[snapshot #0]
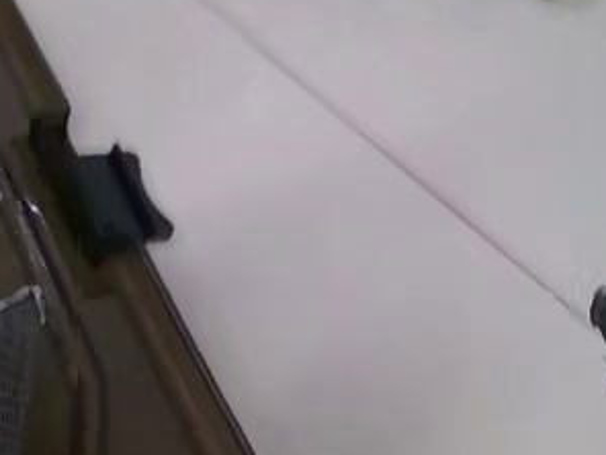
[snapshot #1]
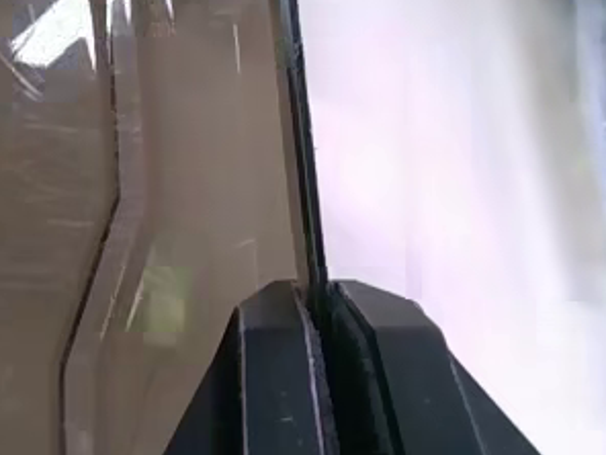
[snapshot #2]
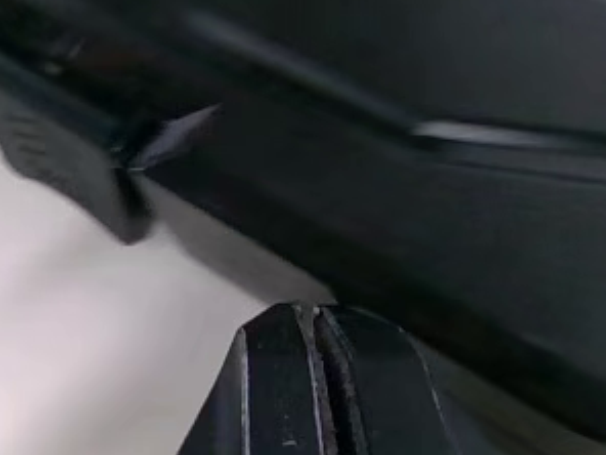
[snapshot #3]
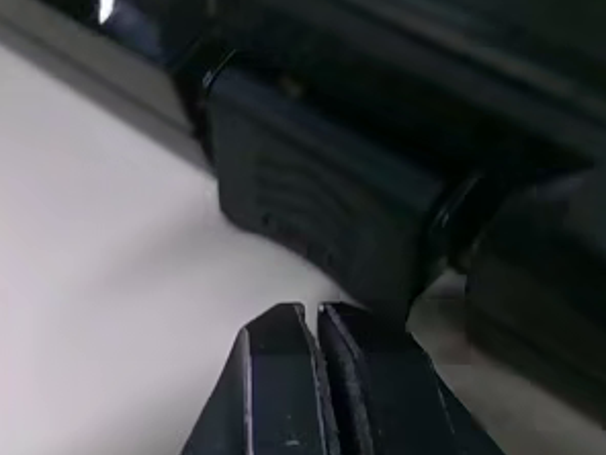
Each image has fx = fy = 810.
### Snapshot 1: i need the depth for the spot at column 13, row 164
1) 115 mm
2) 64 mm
1

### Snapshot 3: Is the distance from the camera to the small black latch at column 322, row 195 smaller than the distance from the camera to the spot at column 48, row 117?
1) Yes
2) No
1

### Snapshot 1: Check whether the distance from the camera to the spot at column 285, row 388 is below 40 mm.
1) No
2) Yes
1

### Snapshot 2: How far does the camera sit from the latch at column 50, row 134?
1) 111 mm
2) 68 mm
1

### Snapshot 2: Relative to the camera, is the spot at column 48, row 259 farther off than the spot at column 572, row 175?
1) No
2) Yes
2

